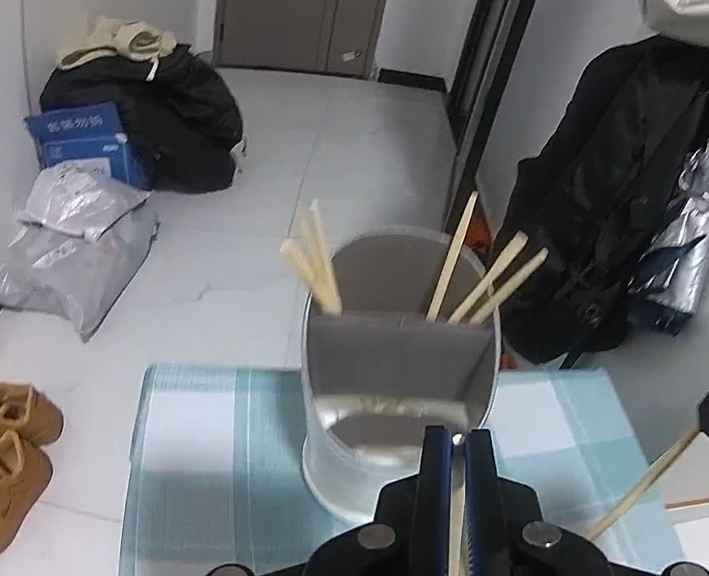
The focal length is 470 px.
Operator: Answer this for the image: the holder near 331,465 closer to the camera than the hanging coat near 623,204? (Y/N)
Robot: Y
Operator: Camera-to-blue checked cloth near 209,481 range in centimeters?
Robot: ~32.4 centimetres
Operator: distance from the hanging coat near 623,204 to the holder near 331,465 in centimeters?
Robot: ~40.2 centimetres
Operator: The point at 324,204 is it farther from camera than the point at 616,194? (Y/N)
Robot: Y
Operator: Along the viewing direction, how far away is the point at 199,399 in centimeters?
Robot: ~37.8 centimetres
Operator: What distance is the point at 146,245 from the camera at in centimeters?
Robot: ~112.2 centimetres
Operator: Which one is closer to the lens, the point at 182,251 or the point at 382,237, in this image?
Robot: The point at 382,237
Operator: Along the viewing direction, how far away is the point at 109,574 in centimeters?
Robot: ~58.6 centimetres
